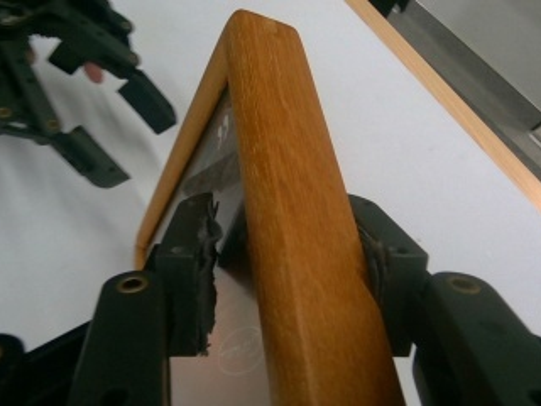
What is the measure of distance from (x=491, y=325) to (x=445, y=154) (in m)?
0.321

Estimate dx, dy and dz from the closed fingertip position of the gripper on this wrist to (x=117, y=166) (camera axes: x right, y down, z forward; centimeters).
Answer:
(-8.5, -2.7, 8.5)

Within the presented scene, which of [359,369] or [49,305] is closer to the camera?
[359,369]

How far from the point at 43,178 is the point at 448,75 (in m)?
1.675

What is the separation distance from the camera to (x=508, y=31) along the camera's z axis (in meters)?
1.470

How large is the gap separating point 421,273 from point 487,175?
328mm

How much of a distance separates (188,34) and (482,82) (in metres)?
1.618

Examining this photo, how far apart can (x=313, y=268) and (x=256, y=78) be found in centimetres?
5.0

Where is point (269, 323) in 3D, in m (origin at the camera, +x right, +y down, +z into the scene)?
(0.000, 0.022, 0.067)

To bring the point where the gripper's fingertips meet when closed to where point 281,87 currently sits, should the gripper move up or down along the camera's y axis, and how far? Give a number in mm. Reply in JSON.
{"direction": "up", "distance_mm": 36}

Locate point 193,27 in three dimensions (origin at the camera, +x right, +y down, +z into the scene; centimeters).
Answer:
(-7.5, -16.9, 34.8)

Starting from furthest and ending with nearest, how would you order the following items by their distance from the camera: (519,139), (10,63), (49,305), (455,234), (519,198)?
(519,139)
(519,198)
(455,234)
(49,305)
(10,63)

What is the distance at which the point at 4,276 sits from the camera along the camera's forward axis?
0.205 meters

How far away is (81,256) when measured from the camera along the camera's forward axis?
0.222 meters

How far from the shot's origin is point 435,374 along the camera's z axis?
67mm

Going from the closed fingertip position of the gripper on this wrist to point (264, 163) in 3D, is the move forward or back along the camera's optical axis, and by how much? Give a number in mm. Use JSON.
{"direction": "back", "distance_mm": 32}

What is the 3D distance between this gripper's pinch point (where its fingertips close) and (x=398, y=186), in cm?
23.1

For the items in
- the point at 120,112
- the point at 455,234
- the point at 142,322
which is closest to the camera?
the point at 142,322

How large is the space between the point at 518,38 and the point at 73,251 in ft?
5.754

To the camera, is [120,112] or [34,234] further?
[120,112]

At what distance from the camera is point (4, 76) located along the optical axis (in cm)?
16.8

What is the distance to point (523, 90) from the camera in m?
1.525

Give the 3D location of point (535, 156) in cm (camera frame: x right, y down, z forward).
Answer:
(99.9, -17.7, 146.5)

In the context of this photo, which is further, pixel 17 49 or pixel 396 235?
pixel 17 49

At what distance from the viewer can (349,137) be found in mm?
330

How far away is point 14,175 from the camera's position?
0.235 metres

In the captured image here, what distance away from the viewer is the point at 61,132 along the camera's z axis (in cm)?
17.9
